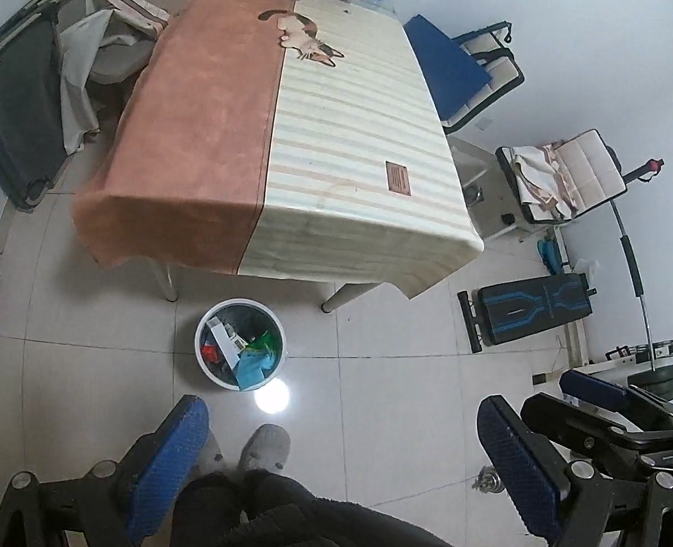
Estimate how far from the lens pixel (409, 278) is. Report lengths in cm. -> ~81.9 cm
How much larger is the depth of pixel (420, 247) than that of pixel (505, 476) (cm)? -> ~59.6 cm
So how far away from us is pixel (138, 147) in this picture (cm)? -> ~46.3 cm
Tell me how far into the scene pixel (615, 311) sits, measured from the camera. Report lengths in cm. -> ~168.0 cm
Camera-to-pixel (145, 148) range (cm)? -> ~46.6 cm
